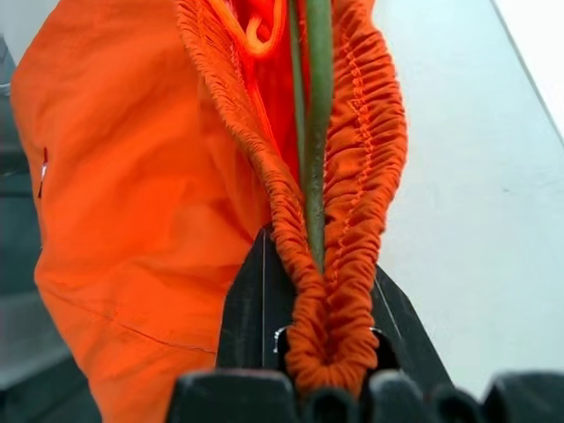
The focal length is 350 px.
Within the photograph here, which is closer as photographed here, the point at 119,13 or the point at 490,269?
the point at 119,13

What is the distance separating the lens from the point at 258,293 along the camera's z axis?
0.211ft

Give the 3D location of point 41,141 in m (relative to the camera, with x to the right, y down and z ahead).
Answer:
(-0.130, -0.038, 0.189)

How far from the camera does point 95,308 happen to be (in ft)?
0.504

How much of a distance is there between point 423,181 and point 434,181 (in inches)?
0.43

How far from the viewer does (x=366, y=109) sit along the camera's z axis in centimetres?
8.0

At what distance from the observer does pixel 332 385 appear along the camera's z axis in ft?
0.174

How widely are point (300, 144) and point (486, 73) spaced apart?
309 millimetres

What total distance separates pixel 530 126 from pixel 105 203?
34.9 centimetres

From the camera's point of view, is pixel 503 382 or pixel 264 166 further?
pixel 264 166

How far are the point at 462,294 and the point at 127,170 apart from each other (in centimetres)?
25.6

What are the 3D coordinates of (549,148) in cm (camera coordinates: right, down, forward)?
(24.6, -5.6, 31.1)

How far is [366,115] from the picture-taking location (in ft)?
0.262

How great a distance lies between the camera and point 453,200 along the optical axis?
0.923 ft

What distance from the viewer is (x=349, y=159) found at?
7.7cm

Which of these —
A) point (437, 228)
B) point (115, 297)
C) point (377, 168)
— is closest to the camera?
point (377, 168)

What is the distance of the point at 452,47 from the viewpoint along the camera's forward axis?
0.990ft

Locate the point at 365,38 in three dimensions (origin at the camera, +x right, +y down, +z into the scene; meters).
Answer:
(0.021, -0.042, 0.084)

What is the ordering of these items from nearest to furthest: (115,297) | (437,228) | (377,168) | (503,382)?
(503,382) → (377,168) → (115,297) → (437,228)

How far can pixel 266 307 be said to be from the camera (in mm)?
63

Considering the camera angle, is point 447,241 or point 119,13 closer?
point 119,13

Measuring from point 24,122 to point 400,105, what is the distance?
21.0cm
